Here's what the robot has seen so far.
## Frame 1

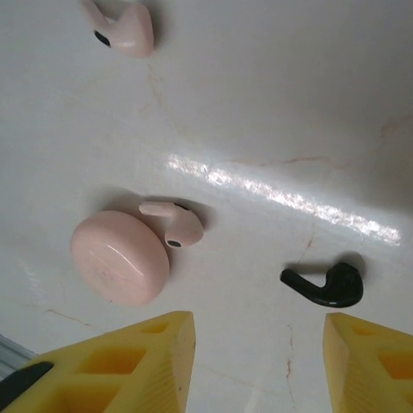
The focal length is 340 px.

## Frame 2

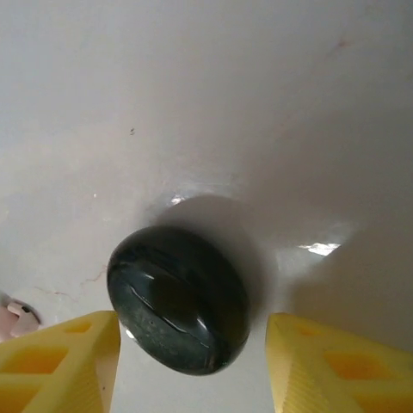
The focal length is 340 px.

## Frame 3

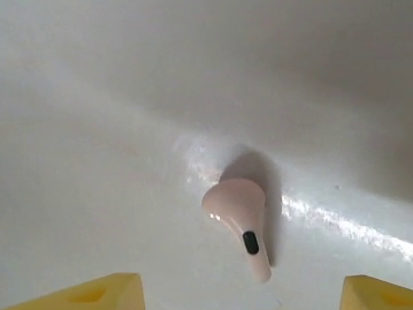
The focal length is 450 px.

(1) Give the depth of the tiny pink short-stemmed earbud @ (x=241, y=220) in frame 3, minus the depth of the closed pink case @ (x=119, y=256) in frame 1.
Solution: -2.8 cm
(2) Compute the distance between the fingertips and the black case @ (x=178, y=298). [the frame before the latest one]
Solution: roughly 1.0 cm
